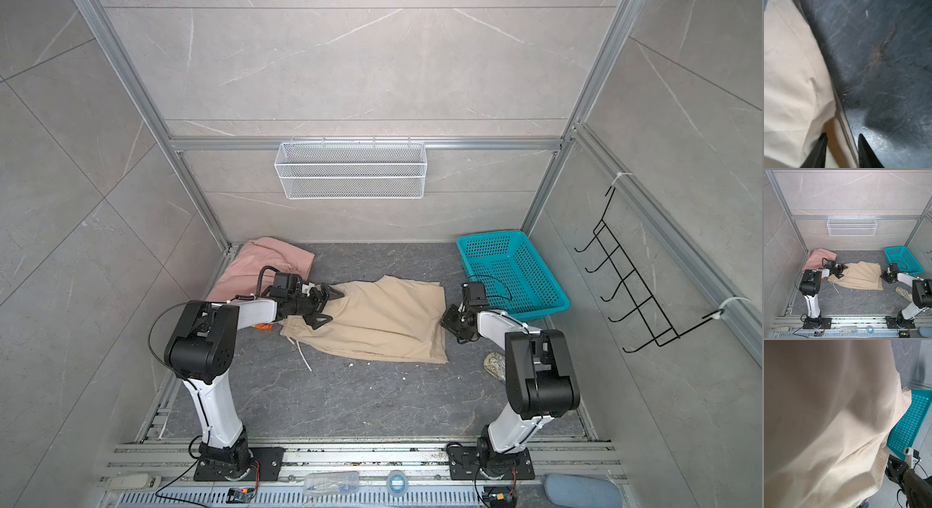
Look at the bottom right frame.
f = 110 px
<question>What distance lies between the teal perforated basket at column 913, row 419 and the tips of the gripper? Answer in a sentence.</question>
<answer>The distance separating the teal perforated basket at column 913, row 419 from the fingertips is 0.443 m.</answer>
